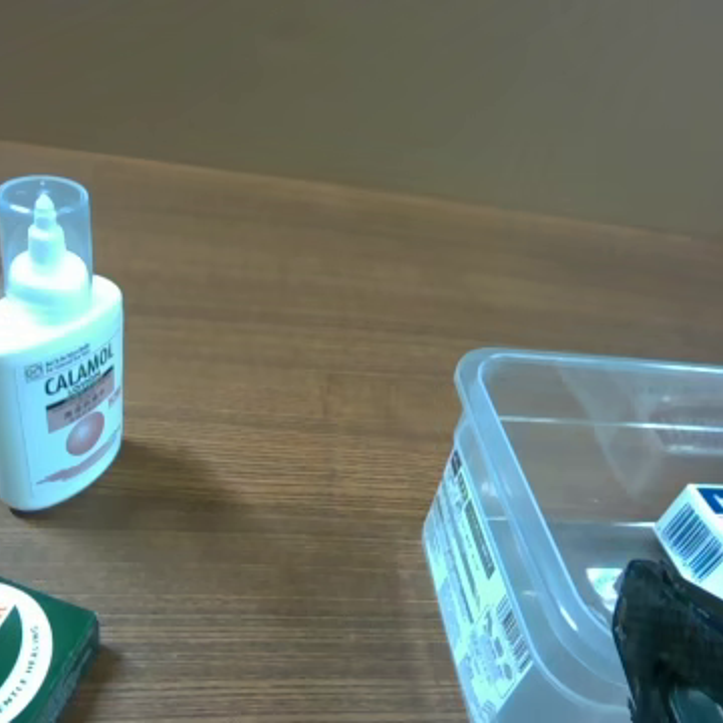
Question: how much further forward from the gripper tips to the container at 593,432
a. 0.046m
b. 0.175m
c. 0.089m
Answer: b

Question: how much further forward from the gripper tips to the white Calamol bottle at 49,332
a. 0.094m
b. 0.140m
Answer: b

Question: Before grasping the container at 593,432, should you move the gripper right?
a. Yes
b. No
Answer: a

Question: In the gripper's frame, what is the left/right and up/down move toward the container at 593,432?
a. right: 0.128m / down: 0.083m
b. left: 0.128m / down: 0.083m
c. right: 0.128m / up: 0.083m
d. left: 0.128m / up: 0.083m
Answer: a

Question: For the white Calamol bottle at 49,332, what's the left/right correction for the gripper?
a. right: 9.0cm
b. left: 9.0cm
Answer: b

